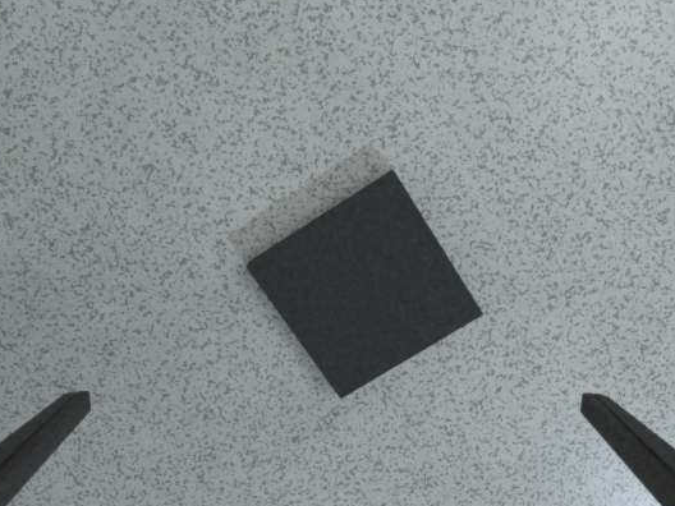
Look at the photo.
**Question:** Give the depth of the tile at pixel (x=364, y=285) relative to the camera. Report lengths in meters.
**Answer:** Approximately 0.171 m

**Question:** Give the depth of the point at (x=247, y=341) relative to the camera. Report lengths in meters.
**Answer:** Approximately 0.184 m

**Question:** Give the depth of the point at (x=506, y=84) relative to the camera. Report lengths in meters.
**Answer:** Approximately 0.161 m

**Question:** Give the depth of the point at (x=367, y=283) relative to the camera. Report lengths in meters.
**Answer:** Approximately 0.171 m

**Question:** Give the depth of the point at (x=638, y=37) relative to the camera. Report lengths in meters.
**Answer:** Approximately 0.157 m

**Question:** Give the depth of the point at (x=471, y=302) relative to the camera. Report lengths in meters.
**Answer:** Approximately 0.173 m

